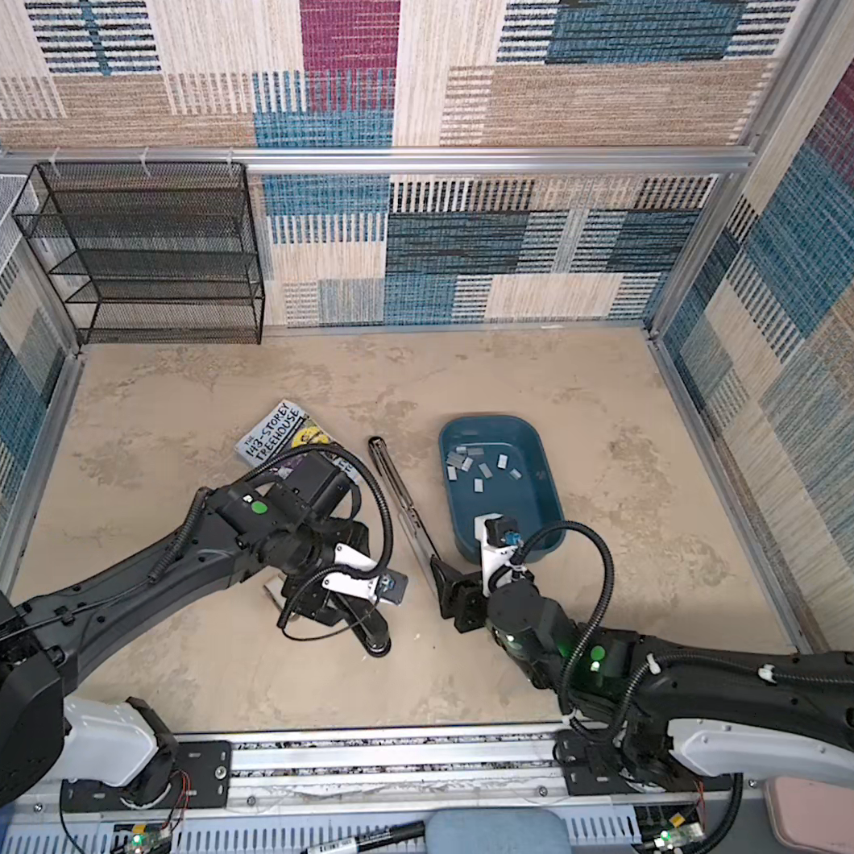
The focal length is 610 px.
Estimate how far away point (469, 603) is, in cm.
72.7
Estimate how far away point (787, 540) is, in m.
0.93
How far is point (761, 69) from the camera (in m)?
0.89
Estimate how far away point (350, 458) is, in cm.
64.4
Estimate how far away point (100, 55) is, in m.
0.85
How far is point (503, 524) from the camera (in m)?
0.71
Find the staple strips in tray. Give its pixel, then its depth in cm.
(461, 460), 102.7 cm
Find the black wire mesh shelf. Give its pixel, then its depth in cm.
(137, 247), 112.3 cm
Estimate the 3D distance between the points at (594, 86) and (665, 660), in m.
0.78
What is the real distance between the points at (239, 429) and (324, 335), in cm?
29.2
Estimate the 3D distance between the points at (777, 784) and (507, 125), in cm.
94.1
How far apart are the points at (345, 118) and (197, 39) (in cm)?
23.3
